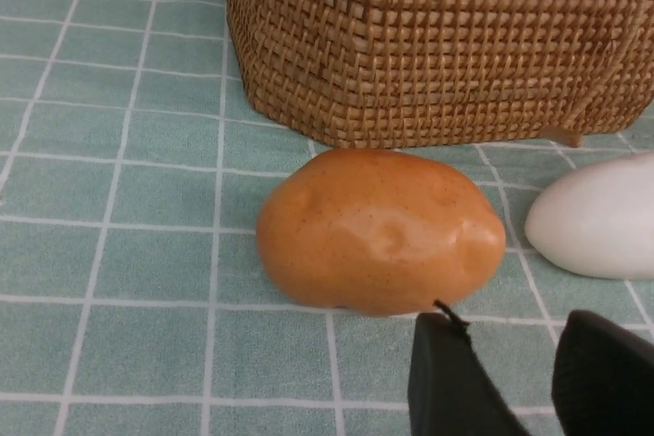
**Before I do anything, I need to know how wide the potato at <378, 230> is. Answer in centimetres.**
I'd say 6.2 centimetres.

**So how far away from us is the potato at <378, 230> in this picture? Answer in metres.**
Maybe 0.206 metres.

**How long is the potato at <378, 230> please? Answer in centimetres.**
Looks like 9.2 centimetres.

